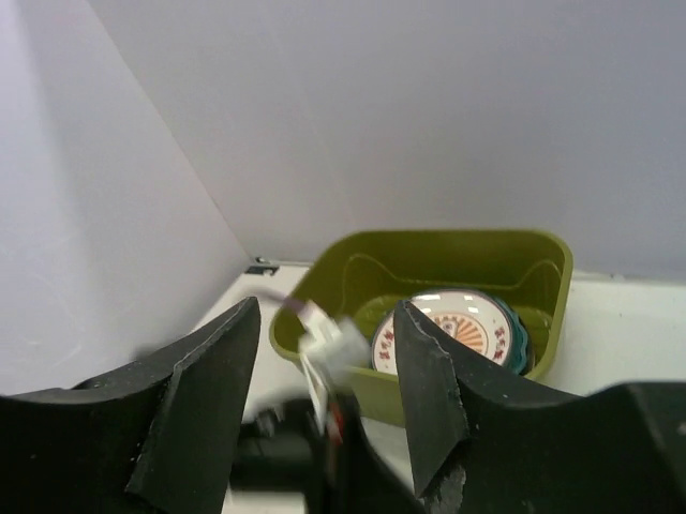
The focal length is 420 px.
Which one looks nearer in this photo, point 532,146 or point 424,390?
point 424,390

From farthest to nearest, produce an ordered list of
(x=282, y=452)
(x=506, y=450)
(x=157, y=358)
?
(x=282, y=452) → (x=157, y=358) → (x=506, y=450)

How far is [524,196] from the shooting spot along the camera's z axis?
67.2 cm

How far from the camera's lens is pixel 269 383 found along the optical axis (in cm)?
75.9

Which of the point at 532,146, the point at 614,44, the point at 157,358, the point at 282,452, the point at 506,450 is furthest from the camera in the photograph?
the point at 532,146

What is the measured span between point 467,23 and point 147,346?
88.6 centimetres

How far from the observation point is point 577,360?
1.890ft

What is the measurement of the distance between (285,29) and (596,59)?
454 millimetres

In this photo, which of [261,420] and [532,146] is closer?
[261,420]

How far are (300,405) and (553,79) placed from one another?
0.52 m

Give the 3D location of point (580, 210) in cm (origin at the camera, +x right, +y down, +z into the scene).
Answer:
(36.6, -8.2, 64.2)

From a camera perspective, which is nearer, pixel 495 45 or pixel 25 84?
pixel 495 45

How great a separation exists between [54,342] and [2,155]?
348mm

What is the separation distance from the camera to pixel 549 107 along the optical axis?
568 mm

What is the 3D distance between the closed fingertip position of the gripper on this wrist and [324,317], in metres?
0.18

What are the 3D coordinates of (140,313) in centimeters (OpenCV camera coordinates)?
(-45.2, 11.1, 93.2)

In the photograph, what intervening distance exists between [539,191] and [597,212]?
8.9 cm

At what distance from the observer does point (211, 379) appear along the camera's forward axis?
0.317 feet

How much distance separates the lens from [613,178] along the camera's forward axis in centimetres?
58.8

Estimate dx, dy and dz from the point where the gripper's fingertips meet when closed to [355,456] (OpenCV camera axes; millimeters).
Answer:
(15, 125, 156)

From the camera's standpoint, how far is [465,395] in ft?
0.23

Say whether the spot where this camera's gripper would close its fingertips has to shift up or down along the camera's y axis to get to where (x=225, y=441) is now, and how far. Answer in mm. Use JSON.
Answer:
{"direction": "down", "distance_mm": 30}

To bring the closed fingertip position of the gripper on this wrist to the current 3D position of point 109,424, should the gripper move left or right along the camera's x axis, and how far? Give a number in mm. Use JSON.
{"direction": "left", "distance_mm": 25}

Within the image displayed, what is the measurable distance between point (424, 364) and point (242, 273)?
3.471ft

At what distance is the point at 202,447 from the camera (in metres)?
0.09

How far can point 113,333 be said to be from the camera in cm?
88.4

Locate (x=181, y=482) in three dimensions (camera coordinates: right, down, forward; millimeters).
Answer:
(-31, 42, 80)
